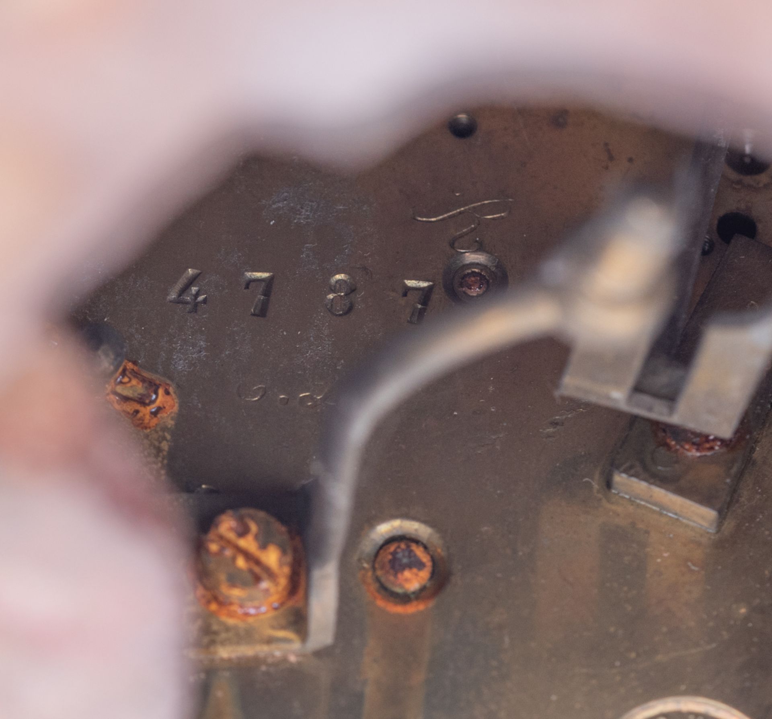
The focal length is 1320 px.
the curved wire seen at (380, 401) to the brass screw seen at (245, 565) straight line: 0.013 m
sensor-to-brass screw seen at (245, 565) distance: 0.066 m
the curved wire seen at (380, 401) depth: 0.073 m
